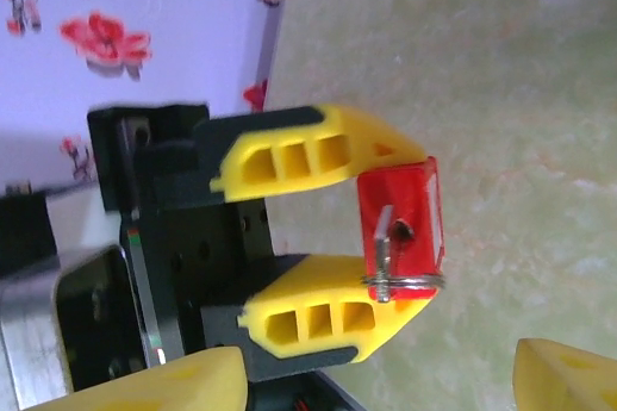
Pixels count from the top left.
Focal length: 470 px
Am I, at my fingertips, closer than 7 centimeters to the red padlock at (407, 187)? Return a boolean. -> True
